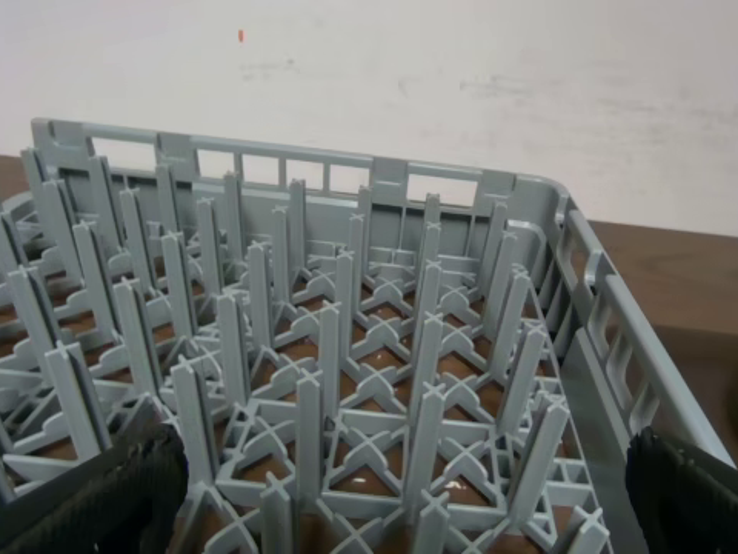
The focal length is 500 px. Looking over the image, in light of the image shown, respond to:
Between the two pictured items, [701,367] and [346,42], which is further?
[346,42]

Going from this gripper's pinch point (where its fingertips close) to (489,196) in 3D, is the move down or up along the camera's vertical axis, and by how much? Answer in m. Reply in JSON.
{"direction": "up", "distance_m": 0.103}

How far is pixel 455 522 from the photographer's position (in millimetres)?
250

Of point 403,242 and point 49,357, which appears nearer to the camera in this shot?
point 49,357

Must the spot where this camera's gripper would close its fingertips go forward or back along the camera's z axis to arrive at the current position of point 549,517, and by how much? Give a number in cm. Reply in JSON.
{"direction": "forward", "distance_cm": 14.8}

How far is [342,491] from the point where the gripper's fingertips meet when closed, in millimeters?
184

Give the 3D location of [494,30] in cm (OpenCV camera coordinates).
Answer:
(13.0, -25.4, 50.5)

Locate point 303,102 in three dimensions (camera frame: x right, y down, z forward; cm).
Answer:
(-7.2, -19.4, 56.2)

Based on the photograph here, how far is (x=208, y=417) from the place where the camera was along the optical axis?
0.242 meters

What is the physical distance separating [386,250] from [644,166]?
1.128 ft

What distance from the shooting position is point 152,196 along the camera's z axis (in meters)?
0.458

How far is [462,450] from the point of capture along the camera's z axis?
0.271 meters

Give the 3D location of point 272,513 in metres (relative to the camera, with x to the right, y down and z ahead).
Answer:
(-0.040, 0.098, 0.210)

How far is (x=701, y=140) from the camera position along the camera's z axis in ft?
1.777

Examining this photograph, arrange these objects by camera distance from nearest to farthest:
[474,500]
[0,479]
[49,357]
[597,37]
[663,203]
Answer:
[0,479]
[49,357]
[474,500]
[597,37]
[663,203]

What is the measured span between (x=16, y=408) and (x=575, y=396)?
0.324m

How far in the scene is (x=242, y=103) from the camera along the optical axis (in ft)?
1.870

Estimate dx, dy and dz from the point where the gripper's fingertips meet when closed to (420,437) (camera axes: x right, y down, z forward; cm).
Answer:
(1.7, 3.7, 12.4)

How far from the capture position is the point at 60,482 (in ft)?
0.240

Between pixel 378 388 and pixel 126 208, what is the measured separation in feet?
0.769

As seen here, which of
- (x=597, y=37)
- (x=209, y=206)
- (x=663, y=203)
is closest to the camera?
(x=209, y=206)

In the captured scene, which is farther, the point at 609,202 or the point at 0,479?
the point at 609,202

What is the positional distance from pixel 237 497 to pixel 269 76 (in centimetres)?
44.6

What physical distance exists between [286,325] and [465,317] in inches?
5.54

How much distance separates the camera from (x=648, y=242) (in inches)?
22.11

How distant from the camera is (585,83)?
1.716 feet

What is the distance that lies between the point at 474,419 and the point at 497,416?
0.65 inches
